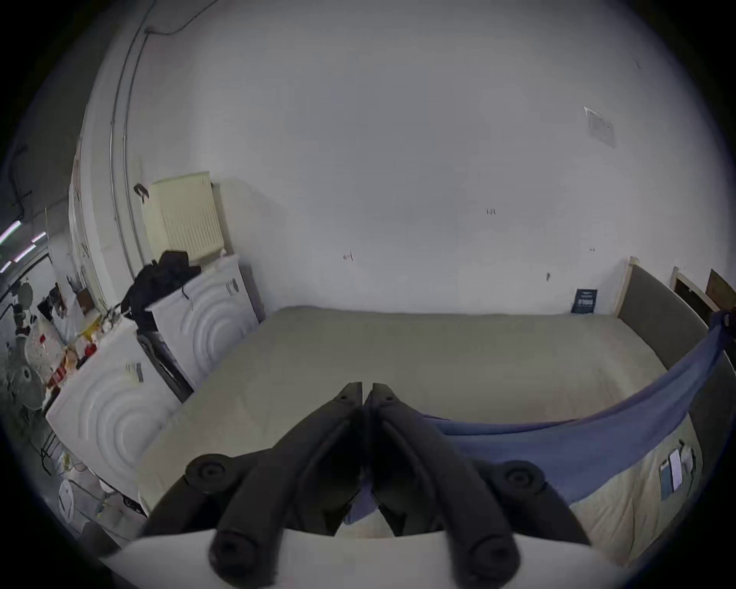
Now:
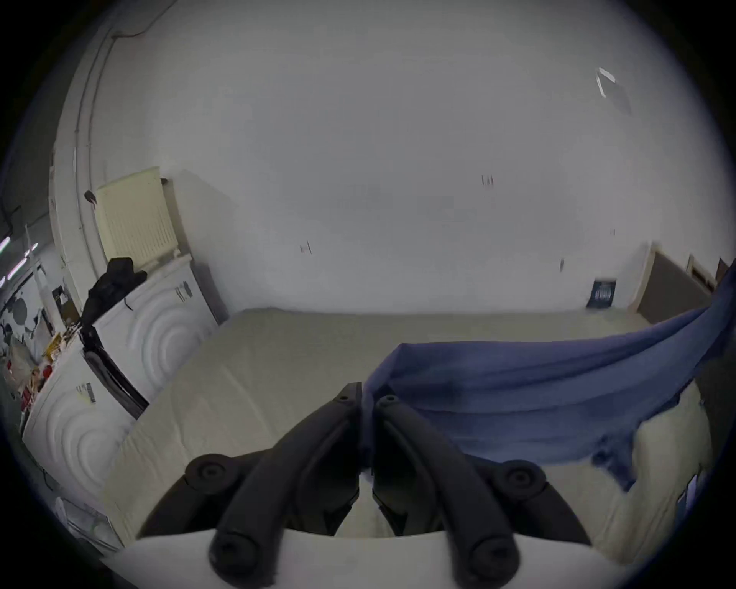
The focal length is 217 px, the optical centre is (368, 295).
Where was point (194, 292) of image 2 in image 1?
[240, 289]
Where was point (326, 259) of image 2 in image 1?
[364, 267]
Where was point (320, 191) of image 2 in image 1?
[365, 214]
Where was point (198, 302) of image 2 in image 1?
[243, 298]
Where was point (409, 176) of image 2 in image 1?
[434, 208]
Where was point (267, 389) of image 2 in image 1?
[323, 364]
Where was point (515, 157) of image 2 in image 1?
[513, 194]
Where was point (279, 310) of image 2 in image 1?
[318, 307]
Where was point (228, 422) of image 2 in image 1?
[293, 390]
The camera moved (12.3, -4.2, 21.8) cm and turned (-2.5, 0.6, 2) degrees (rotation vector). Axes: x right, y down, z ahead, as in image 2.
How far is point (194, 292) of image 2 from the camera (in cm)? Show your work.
Match in image 1: (240, 289)
Lens distortion: too large to triangulate
Estimated depth ≈ 82.2 cm
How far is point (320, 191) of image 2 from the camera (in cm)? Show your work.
Match in image 1: (365, 214)
Lens distortion: too large to triangulate
Estimated depth ≈ 65.9 cm
